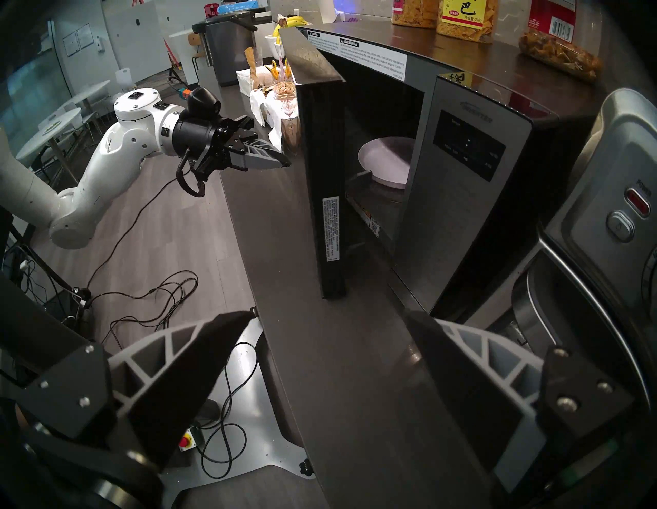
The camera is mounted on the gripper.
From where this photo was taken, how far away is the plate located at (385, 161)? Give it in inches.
20.0
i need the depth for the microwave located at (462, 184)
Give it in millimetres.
191
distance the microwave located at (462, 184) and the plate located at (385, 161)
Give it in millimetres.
344
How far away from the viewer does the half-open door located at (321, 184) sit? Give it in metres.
0.237
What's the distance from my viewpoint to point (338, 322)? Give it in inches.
14.6
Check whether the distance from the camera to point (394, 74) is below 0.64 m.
Yep
